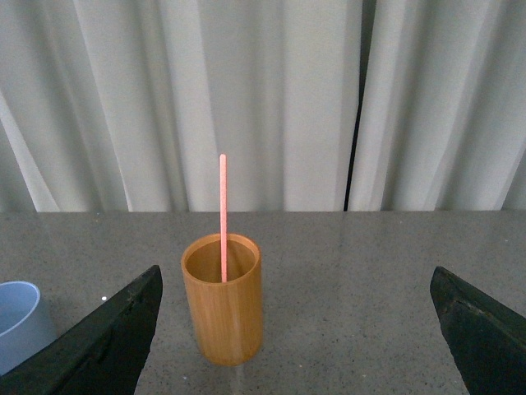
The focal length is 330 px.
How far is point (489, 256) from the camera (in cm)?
52.5
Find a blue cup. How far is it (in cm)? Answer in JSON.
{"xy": [28, 331], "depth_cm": 30.5}
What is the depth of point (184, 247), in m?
0.555
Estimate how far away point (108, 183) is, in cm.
69.4
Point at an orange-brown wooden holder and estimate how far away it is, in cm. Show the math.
Pixel: (225, 309)
Edges: (188, 300), (261, 298)
Apparent size = √((261 - 188)² + (300 - 298)²) = 73 px
Actual size ≈ 7.5 cm
Distance = focal length · actual size / apparent size = 330 · 7.5 / 73 = 33.9 cm
